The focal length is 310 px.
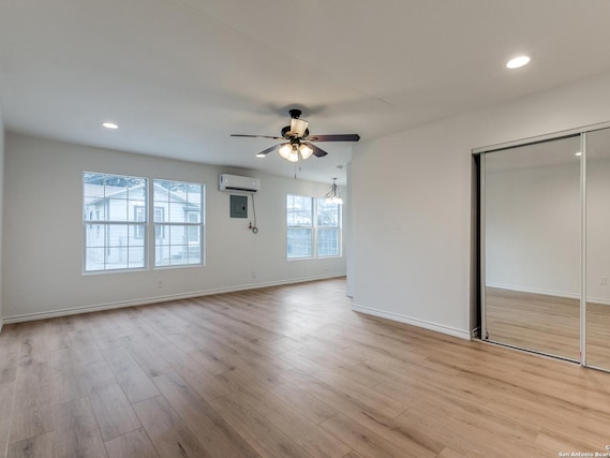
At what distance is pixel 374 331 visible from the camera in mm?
3742

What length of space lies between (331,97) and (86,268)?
4.54 meters

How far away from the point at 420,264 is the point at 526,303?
4.11 ft

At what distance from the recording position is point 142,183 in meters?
5.41

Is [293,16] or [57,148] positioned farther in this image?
[57,148]

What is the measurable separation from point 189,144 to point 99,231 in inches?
81.2

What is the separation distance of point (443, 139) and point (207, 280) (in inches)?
189

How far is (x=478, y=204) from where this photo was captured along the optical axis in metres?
3.53

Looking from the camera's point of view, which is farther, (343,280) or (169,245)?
(343,280)

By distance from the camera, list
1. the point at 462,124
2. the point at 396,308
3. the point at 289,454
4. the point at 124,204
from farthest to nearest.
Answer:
the point at 124,204, the point at 396,308, the point at 462,124, the point at 289,454

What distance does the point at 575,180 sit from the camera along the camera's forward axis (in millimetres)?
2894

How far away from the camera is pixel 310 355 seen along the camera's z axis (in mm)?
3054

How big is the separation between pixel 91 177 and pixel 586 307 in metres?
6.56

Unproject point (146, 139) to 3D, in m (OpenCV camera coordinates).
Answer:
(-2.33, -1.30, 4.52)

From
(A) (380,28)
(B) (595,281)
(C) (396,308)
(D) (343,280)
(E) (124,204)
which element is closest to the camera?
(A) (380,28)

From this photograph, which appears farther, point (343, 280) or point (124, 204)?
point (343, 280)

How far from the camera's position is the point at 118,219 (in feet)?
16.9

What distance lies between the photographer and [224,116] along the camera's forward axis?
361 cm

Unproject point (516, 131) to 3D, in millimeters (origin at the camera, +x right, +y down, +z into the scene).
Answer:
(2157, -996, 3118)

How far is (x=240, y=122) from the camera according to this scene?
12.5 feet

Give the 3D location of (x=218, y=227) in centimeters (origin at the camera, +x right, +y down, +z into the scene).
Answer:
(-176, -2, 623)

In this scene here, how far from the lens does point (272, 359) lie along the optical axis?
2964 millimetres

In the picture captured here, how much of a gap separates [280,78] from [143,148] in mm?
3272
